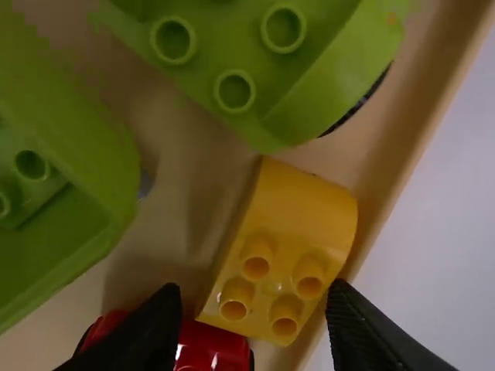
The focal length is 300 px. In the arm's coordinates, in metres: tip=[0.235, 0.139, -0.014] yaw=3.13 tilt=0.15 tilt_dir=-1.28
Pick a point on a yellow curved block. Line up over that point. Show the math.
Yellow curved block: at (298, 212)
Where the gripper would land: (255, 297)
Gap right in the picture: about 0.012 m
Gap up in the picture: about 0.031 m
Picture right, in the arm's axes = (cos(yaw), sin(yaw)) = (cos(3.13), sin(3.13)) = (-1.000, 0.012)
Picture up, in the arm's axes = (-sin(yaw), cos(yaw)) = (-0.012, -1.000)
Move = gap right * picture right + gap up * picture up = 0.012 * (-1.000, 0.012) + 0.031 * (-0.012, -1.000) = (-0.012, -0.031) m
Target = tip + move = (0.235, 0.139) + (-0.012, -0.031) = (0.223, 0.108) m
Distance to move = sqrt((-0.012)^2 + (-0.031)^2) = 0.033 m
Lined up before the move (within 0.02 m)? 0.033 >= 0.02, so no
